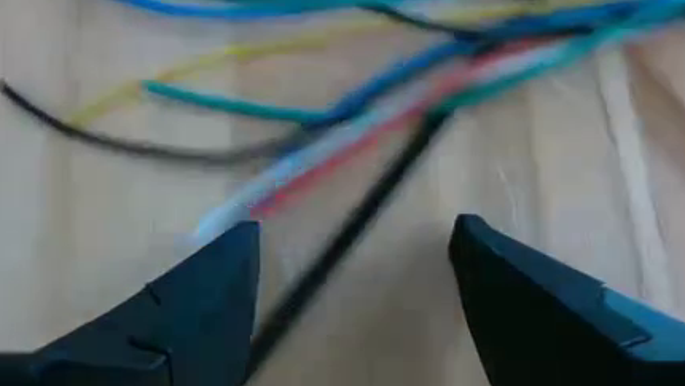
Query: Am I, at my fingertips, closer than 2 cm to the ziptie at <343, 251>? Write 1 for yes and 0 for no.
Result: 1
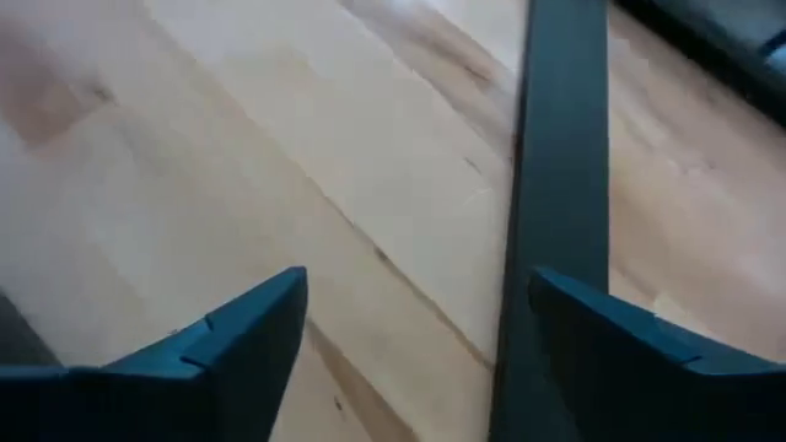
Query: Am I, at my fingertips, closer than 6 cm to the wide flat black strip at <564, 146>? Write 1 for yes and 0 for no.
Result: 0
